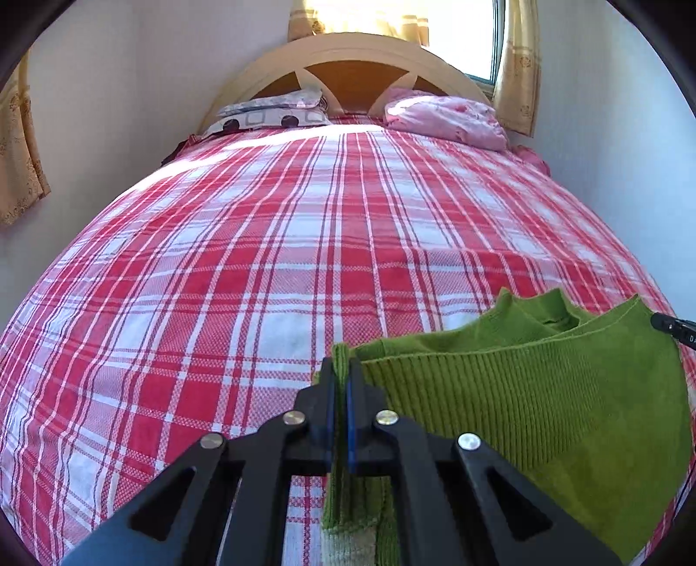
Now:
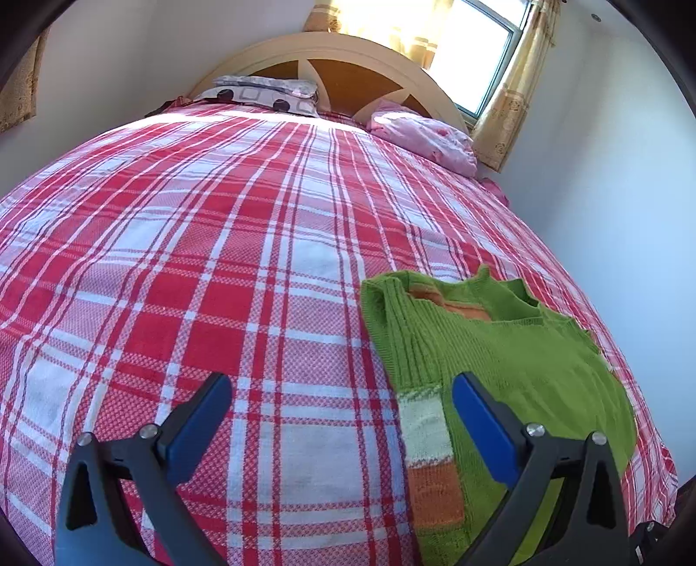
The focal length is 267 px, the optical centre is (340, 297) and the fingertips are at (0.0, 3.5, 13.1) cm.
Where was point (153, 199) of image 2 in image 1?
[145, 286]
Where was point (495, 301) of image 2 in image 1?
[517, 339]
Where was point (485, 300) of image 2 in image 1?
[504, 340]
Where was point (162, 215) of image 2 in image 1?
[151, 306]
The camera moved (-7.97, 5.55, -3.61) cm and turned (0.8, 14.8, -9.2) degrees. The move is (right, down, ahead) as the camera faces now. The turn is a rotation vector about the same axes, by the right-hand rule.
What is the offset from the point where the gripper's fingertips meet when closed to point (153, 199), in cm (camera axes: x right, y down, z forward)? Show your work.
Same point in image 1: (145, 286)
Lens distortion: too large to triangulate
Estimated depth ~ 22.3 cm
Right of the camera ~ -20.2 cm
Down from the camera ~ -10.6 cm
Offset = (right, down, depth) - fingertips = (-20.2, -10.6, 22.3) - (0.0, 3.5, 13.1) = (-20.2, -14.1, 9.2) cm
Between the fingers? no
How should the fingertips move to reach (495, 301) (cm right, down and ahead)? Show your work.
Same point in image 1: (517, 339)
Lens distortion: significant, but it mostly cancels in the depth
Without the rotation = (517, 339) rotated by (-0.8, -14.8, 9.2) degrees = (423, 357)
Shift in x = 423 - 495 = -72 px
Pixels from centre = 423 - 340 = 83 px
Depth = (focal length * move right - pixels from centre * move ahead) / shift = (267 * (-7.97) - 83 * (-3.61)) / (-72) = (-2127.99 - (-299.63)) / (-72) = -1828.36 / (-72) = 25.4 cm
Right of the camera ~ 16.8 cm
Down from the camera ~ 0.5 cm
Offset = (right, down, depth) - fingertips = (16.8, 0.5, 25.4) - (0.0, 3.5, 13.1) = (16.8, -3.0, 12.3) cm
Between the fingers? no
